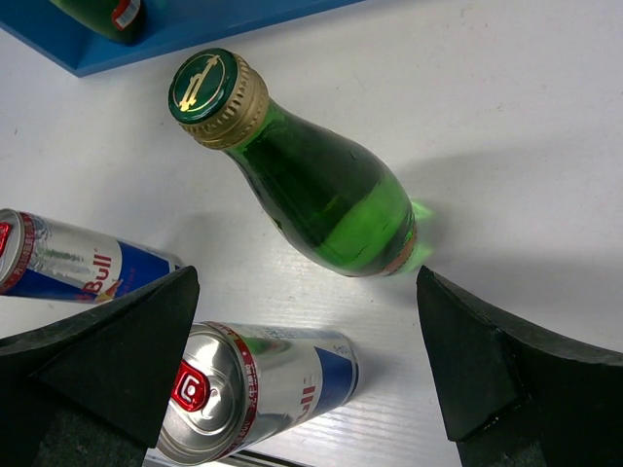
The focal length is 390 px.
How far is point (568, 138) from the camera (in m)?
0.240
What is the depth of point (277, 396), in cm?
15.5
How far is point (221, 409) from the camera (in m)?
0.140
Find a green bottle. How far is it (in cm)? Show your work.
Location: (334, 199)
Opposite edges: (261, 204), (333, 132)
Apparent span = √((333 − 261)² + (204 − 132)²) = 102 px
Physical span ≈ 4.1 cm
Distance = focal length × physical span ÷ apparent span = 390 × 4.1 ÷ 102 = 15.7 cm
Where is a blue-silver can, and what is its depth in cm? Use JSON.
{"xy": [53, 260], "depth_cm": 23.5}
